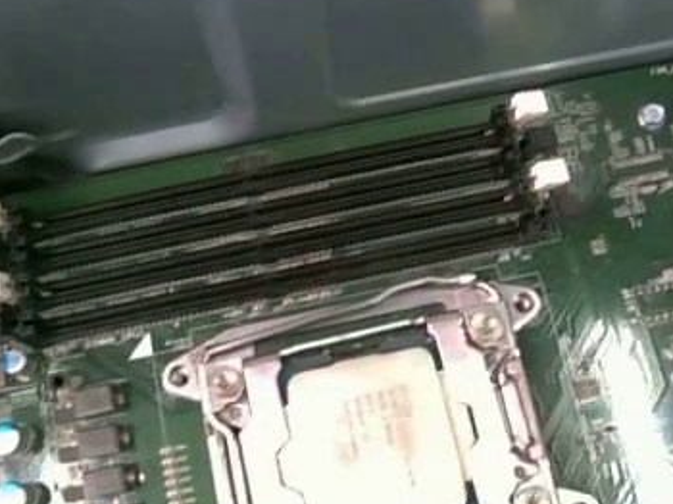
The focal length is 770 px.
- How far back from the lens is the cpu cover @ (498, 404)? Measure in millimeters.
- about 192 millimeters
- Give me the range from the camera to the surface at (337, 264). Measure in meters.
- about 0.209 meters
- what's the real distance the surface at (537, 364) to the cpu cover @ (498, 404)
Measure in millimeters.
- about 18 millimeters
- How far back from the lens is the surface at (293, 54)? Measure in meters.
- about 0.190 meters
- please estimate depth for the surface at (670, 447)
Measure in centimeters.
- about 19.4 centimeters
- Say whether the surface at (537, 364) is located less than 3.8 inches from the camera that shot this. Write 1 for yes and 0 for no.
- 0
